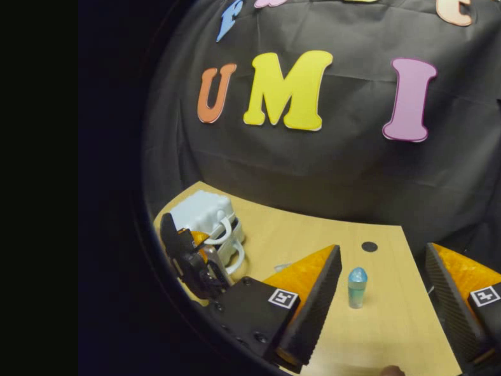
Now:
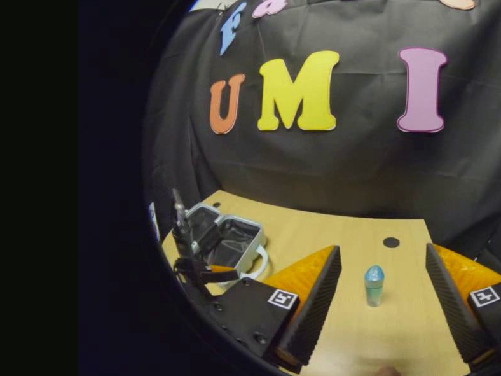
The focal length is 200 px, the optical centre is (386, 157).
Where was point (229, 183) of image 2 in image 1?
[211, 175]
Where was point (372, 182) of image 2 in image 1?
[352, 187]
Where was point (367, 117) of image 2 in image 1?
[354, 121]
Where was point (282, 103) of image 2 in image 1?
[271, 98]
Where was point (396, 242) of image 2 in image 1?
[374, 247]
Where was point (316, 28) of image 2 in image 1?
[314, 27]
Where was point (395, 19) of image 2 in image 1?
[392, 27]
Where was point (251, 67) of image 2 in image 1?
[244, 57]
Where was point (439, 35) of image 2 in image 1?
[432, 48]
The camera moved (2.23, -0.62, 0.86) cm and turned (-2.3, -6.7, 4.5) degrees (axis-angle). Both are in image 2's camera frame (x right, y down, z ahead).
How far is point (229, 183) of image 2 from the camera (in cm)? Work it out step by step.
Same point in image 1: (211, 175)
Lens distortion: too large to triangulate
Depth by eye ≈ 79.3 cm
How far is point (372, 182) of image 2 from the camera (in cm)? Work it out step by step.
Same point in image 1: (352, 187)
Lens distortion: small
Corrected for the turn = (352, 187) rotated by (2.3, 6.7, -4.5) degrees = (378, 180)
Shift in x = 378 - 372 = 6 px, too small to triangulate
Depth by eye ≈ 72.3 cm
